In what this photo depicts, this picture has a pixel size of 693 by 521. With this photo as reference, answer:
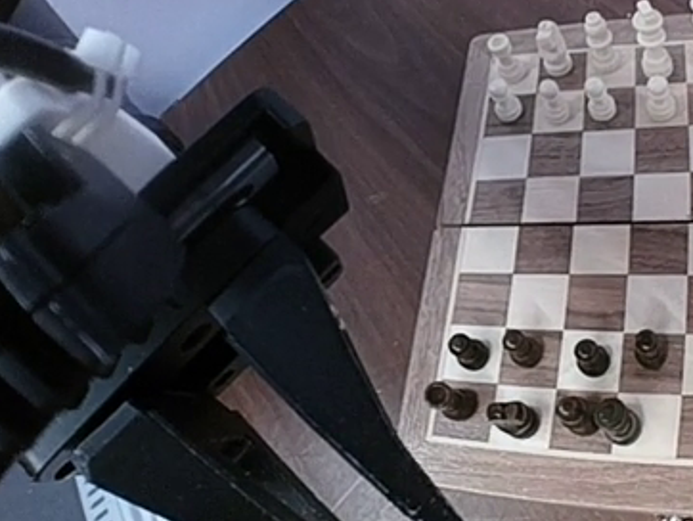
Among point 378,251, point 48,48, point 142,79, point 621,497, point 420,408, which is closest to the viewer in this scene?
point 48,48

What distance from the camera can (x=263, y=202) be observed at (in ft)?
0.48

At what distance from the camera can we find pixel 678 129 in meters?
0.32

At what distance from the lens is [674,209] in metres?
0.30

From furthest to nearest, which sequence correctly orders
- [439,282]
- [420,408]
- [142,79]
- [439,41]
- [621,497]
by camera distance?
[142,79]
[439,41]
[439,282]
[420,408]
[621,497]

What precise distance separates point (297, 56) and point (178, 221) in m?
0.44

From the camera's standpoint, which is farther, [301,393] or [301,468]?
[301,468]

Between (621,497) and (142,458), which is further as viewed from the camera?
(621,497)

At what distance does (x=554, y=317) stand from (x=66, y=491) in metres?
0.40

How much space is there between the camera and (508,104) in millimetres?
367

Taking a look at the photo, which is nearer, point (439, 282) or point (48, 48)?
point (48, 48)

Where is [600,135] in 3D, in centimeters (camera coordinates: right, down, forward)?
(14.1, -6.9, 33.8)

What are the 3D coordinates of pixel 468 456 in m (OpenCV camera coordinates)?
(0.059, 0.098, 0.310)

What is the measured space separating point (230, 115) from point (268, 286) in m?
0.04

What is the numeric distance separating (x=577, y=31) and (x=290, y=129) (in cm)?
30.8

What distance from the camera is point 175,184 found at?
131mm

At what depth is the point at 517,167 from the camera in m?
0.36

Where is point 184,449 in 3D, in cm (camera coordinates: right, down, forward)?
(-3.2, 3.7, 12.1)

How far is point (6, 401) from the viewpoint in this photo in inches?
1.78

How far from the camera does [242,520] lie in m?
0.12

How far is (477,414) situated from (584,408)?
0.196 feet

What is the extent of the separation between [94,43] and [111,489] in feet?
0.28

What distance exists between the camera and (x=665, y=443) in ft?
0.86
